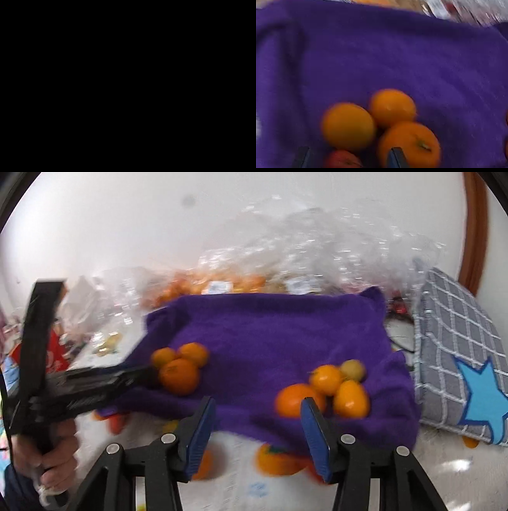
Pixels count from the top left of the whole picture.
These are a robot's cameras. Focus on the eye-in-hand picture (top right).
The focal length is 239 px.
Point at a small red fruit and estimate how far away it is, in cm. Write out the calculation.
Position in the image: (341, 167)
Endpoints: (324, 166), (362, 166)
Apparent size = 362 - 324 = 38 px
Real size ≈ 2.4 cm
Distance from the camera = focal length × real size / apparent size = 239 × 2.4 / 38 = 15.1 cm
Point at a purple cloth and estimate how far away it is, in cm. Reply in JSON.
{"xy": [392, 56], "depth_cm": 25.2}
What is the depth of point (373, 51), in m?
0.250
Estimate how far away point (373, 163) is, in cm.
16.1
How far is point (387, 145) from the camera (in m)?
0.148
